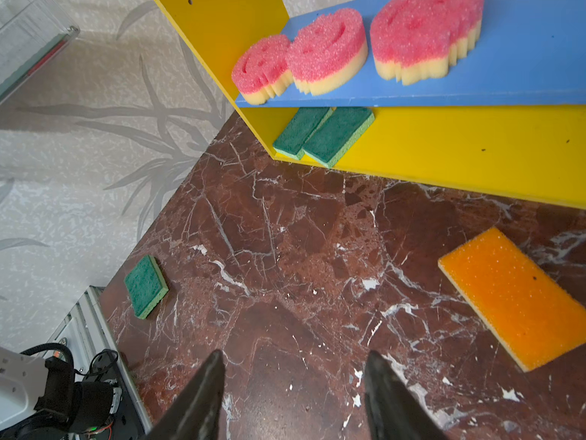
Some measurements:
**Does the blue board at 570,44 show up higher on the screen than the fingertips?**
Yep

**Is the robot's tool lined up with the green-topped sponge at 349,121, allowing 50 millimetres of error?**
Nope

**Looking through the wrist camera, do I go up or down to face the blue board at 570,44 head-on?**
up

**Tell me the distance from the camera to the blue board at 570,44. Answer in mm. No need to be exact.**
205

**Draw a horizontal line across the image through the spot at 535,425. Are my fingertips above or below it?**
Above

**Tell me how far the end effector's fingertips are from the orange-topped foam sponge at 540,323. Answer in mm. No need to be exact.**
271

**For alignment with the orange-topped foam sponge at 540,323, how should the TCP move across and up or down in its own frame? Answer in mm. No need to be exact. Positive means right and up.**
231, -99

